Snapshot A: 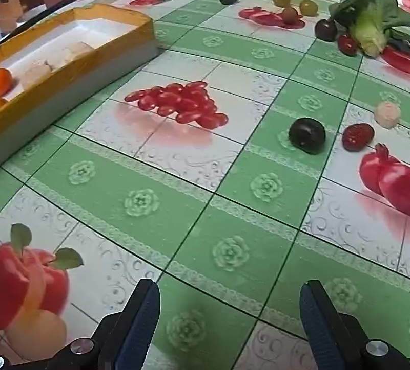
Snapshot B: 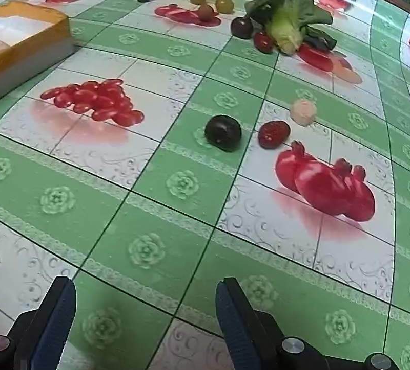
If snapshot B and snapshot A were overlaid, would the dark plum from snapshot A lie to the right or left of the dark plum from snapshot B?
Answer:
Right.
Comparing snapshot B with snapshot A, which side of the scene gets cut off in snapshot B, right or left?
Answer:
Left.
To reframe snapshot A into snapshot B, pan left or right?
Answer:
Right.
